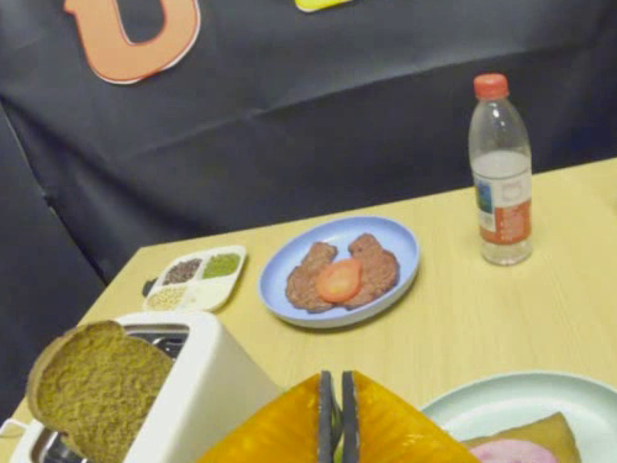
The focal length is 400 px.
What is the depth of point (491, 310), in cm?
38.0
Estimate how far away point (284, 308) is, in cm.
45.9
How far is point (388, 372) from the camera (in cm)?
34.0
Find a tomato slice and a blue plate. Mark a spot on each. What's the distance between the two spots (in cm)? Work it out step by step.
Tomato slice: pixel (337, 284), depth ≈ 46.0 cm
Blue plate: pixel (337, 231), depth ≈ 59.3 cm
Difference across the image ≈ 6.1 cm
Depth difference = 59.3 - 46.0 = 13.3 cm
Straight-line distance = √(difference across the image² + depth difference²) = √(6.1² + 13.3²) = 14.6 cm
